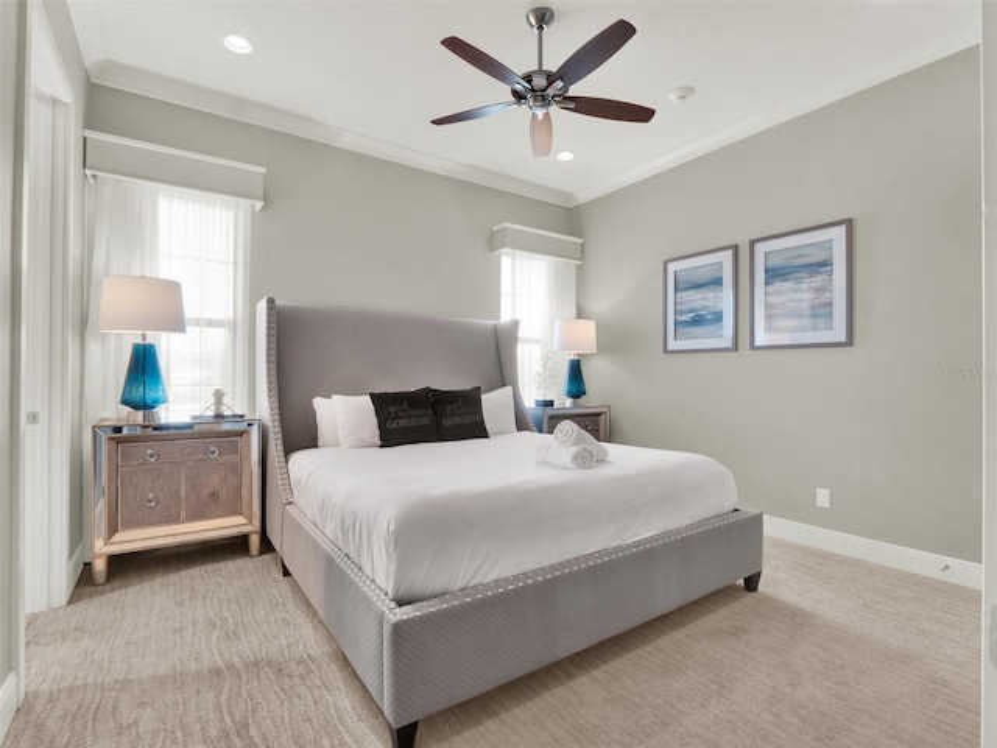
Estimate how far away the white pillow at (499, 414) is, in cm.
379.1
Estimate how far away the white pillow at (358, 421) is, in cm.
321.1
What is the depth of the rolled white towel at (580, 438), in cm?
239.5
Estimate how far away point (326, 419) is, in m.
3.279
